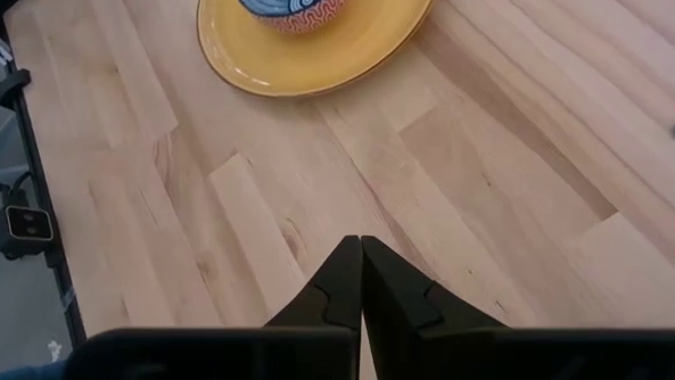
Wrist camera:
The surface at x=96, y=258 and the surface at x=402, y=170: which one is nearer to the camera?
surface at x=402, y=170
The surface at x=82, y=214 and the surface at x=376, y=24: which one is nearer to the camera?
surface at x=376, y=24
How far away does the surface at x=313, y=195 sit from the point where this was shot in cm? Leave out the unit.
34.0
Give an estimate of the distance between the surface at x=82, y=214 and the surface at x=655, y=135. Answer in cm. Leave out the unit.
55.2
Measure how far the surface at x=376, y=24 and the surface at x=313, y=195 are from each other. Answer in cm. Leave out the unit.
17.7
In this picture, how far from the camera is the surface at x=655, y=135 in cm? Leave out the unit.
27.6
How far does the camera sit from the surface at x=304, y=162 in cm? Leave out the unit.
35.1
